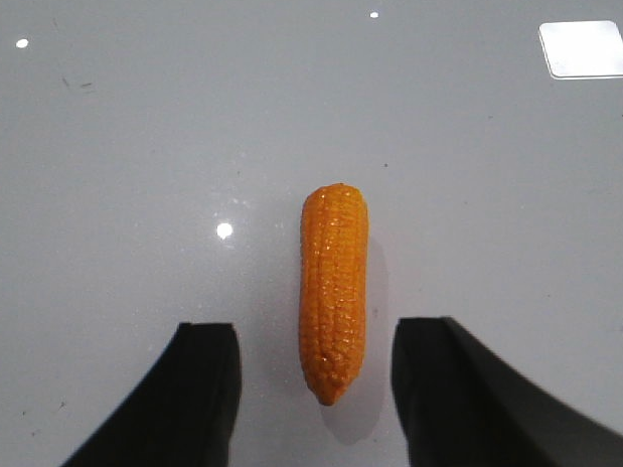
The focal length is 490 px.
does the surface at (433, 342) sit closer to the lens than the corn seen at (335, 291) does Yes
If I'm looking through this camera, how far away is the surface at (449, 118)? 393 millimetres
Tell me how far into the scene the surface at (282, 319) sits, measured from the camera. 320 millimetres
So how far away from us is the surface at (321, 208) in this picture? 297 millimetres
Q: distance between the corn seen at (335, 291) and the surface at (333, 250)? 25 millimetres
